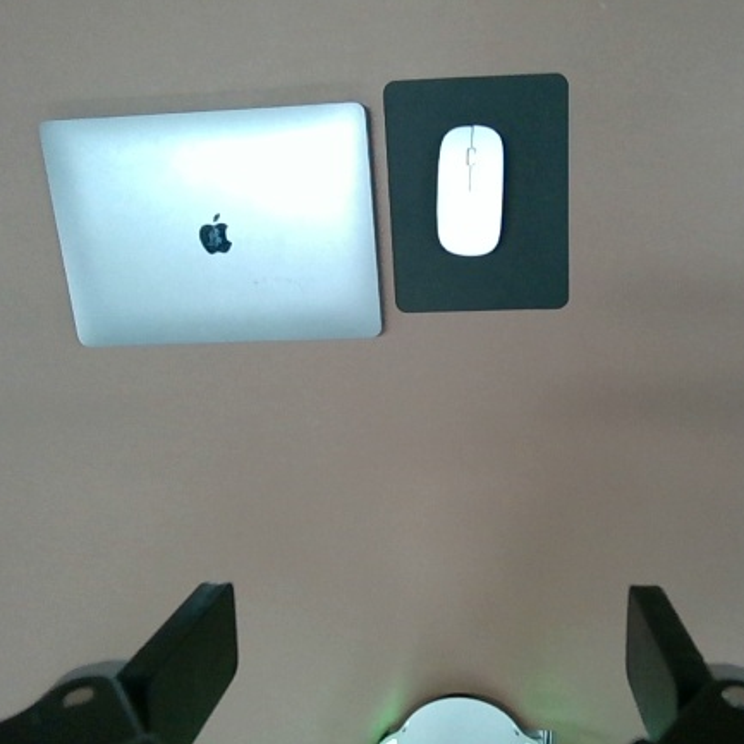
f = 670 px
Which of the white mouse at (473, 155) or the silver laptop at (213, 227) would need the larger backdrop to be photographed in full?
The silver laptop
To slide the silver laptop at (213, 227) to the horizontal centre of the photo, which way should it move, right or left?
Right
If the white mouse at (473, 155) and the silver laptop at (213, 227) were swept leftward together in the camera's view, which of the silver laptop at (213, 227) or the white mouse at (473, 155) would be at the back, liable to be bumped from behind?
The white mouse
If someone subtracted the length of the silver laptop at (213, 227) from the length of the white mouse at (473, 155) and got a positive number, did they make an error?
Yes
